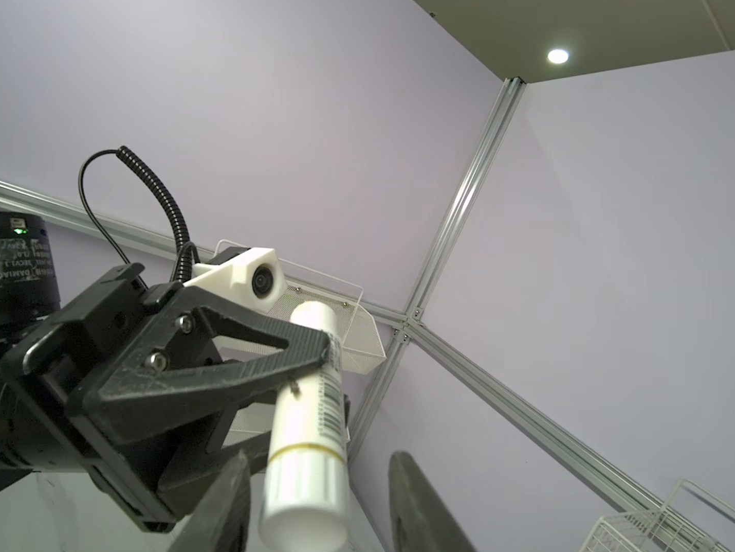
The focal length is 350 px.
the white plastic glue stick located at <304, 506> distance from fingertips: 0.01 m
